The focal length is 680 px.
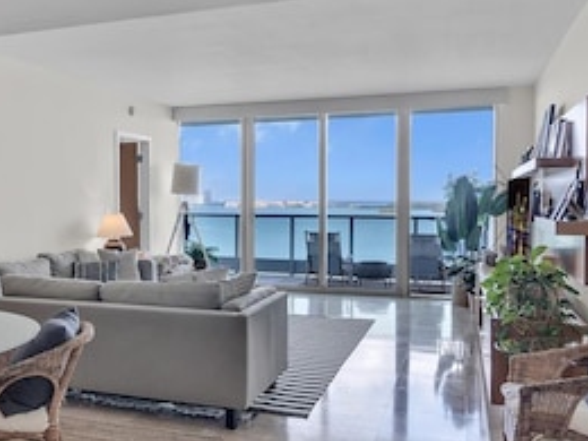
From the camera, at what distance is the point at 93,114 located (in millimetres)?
7616

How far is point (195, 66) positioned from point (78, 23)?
129 inches

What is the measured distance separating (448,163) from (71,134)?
4.92 metres

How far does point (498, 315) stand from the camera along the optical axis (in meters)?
4.04

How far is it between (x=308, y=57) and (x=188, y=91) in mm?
2347

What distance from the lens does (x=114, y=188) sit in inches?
315

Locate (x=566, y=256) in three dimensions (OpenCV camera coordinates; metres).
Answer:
(1.79, 0.24, 5.06)

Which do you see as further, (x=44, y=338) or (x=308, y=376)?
(x=308, y=376)

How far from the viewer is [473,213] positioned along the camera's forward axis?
880 centimetres

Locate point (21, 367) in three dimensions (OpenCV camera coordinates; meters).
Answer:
(-1.06, 0.57, 2.52)

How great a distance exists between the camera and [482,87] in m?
8.87

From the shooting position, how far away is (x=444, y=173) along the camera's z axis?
939 cm

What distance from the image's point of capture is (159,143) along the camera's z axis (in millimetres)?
9414

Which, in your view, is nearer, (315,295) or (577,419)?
(577,419)

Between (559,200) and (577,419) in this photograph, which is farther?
(559,200)

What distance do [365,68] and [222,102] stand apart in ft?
9.43

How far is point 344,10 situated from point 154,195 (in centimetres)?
502

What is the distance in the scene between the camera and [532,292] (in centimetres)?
401

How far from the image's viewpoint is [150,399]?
13.5ft

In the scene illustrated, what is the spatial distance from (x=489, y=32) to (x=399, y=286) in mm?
4319

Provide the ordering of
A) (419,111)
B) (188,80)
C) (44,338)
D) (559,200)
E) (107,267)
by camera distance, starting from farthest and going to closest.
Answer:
(419,111)
(188,80)
(107,267)
(559,200)
(44,338)

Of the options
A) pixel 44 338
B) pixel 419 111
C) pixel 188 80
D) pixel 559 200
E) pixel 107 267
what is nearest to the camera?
pixel 44 338

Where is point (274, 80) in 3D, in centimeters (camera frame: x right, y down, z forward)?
(-26, -162, 792)
